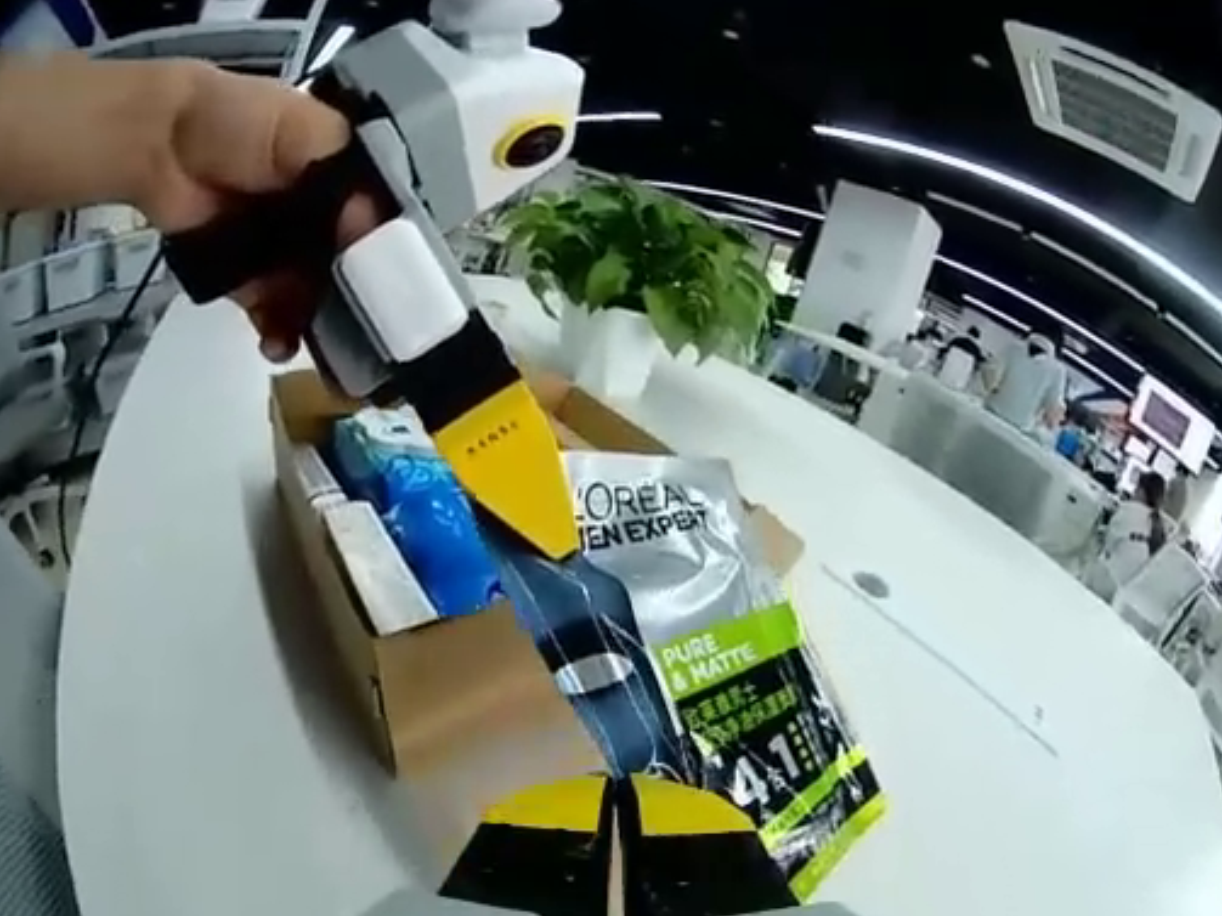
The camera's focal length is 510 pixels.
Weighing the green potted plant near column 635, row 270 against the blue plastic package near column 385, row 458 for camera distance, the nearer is the blue plastic package.
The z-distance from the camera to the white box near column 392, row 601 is 7.8 inches.
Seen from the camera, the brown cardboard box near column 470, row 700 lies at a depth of 7.6 inches.
